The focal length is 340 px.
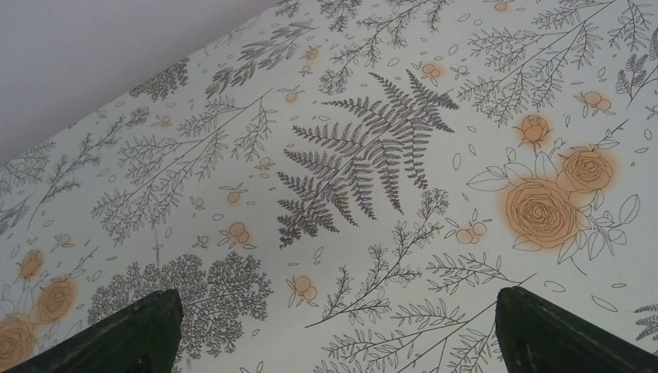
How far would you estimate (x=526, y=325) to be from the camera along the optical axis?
8.0 centimetres

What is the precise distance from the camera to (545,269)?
192 millimetres

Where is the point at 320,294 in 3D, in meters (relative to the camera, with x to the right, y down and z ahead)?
(-0.006, 0.067, 0.208)

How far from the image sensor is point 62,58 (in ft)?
0.871

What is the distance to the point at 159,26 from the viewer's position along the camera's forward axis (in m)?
0.280

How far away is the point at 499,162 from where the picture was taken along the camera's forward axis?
0.217m

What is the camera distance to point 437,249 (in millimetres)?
205

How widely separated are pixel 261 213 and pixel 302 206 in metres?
0.029

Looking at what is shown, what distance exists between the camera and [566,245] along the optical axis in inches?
7.64

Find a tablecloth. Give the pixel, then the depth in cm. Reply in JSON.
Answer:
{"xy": [373, 155], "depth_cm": 23.3}

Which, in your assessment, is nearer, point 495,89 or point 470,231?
point 470,231

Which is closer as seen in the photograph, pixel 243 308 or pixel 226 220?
pixel 243 308

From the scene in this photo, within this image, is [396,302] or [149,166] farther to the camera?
[149,166]

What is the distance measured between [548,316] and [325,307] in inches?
5.87

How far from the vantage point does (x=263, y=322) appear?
208 millimetres

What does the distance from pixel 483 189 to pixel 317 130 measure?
120 mm

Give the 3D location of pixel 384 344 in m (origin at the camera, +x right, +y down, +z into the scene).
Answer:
(0.031, 0.092, 0.193)

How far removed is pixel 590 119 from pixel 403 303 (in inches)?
6.70
